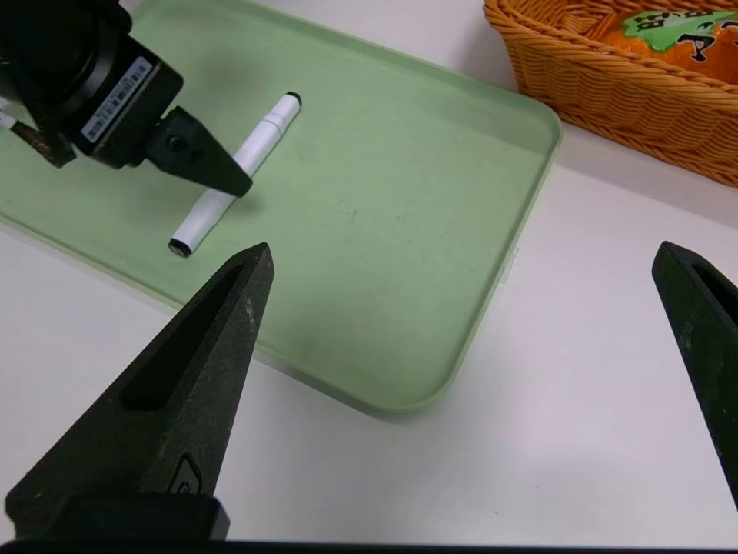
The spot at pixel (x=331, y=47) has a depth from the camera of 434 mm.
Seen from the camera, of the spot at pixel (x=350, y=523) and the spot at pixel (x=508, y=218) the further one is the spot at pixel (x=508, y=218).
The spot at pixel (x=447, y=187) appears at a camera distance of 354 mm.
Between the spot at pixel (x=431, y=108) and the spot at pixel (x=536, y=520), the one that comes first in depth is the spot at pixel (x=536, y=520).
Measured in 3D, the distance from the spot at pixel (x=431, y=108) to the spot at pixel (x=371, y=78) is 60 mm.
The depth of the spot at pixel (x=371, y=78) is 413 mm.
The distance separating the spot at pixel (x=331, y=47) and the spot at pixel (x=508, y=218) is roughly 224 mm.
